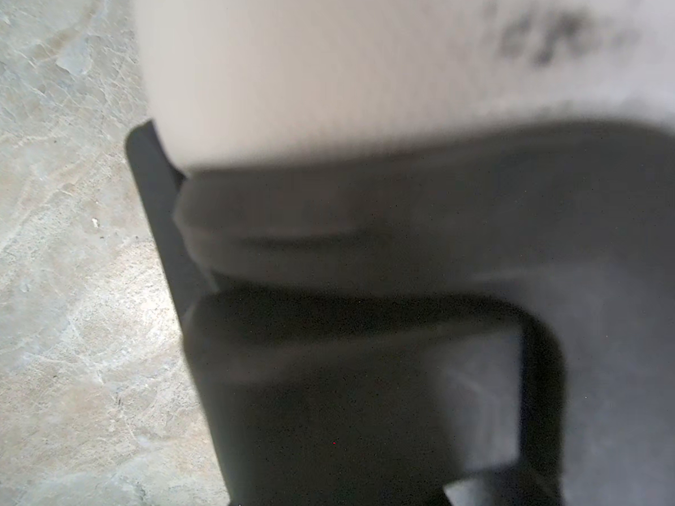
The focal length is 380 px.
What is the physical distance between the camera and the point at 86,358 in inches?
9.47

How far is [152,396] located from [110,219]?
0.377 ft

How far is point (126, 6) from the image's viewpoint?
0.613 ft

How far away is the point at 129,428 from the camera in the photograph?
0.858ft

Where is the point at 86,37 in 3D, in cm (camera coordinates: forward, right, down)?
(18.8, -12.3, -9.9)

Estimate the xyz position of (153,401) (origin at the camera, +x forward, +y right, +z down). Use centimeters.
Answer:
(25.8, -12.3, 9.3)

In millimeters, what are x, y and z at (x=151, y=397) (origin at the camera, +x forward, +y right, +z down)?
(257, -124, 90)

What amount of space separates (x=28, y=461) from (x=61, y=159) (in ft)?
0.635

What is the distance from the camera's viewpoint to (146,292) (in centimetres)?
23.4

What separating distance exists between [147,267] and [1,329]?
0.297ft

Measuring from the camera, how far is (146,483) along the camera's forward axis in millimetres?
278

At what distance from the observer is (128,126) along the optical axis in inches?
8.01

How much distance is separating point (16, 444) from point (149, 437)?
8.0cm

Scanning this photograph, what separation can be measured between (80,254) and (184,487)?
0.584 feet

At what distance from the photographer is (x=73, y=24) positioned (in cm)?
18.5

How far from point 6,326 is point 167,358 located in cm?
9.0

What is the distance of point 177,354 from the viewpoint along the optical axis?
25.0cm

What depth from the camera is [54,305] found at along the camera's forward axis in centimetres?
22.7
